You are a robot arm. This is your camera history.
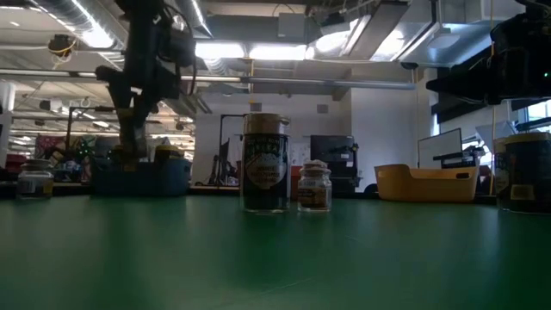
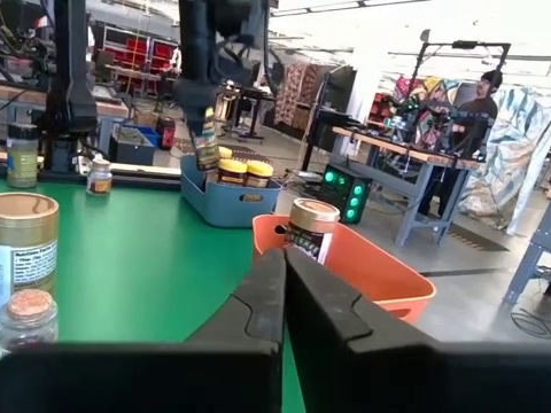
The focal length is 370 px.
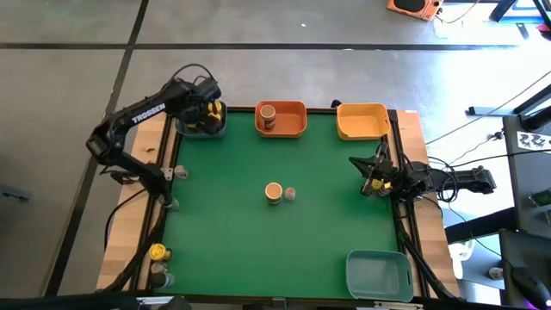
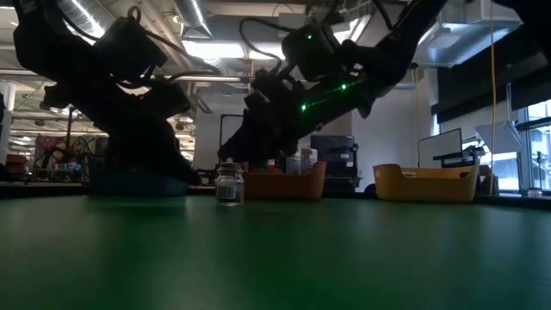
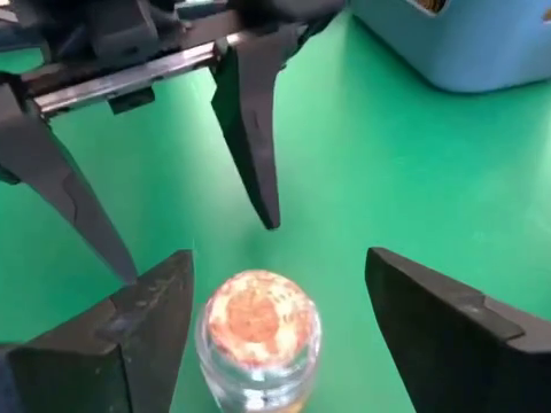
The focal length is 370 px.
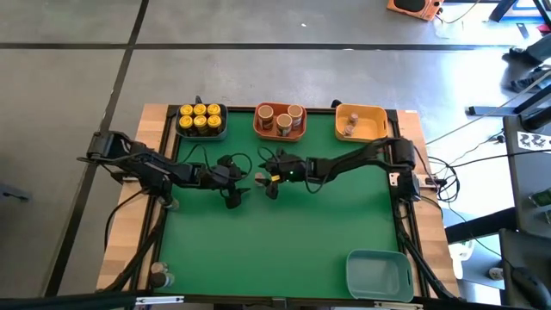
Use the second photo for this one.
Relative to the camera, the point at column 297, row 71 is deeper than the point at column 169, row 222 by 421.5 centimetres.
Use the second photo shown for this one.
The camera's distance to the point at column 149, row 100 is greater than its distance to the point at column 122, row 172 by 376.3 centimetres.
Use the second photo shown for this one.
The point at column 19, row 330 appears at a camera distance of 24.8 centimetres.
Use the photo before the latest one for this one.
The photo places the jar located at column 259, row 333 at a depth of 10.2 centimetres.
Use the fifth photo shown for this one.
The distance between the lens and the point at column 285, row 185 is 22.5 centimetres.
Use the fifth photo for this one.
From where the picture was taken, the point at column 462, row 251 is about 19.8 centimetres away.
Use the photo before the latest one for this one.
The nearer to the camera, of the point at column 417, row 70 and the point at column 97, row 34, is the point at column 97, row 34.
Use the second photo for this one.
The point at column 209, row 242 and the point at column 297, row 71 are 464.1 centimetres apart.
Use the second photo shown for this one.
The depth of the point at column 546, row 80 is 454.0 centimetres.
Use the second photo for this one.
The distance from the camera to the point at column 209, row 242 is 59.3 centimetres.
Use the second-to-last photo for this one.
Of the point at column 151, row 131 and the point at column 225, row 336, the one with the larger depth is the point at column 151, row 131.
